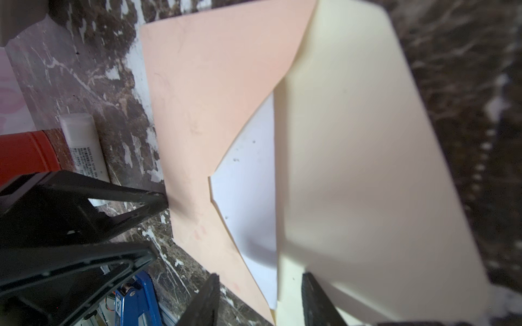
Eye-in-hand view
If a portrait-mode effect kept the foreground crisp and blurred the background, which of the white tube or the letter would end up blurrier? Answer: the white tube
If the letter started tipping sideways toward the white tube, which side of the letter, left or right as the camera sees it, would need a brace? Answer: left
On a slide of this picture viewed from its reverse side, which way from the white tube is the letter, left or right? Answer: left
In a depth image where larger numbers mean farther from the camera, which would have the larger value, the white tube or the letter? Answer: the white tube
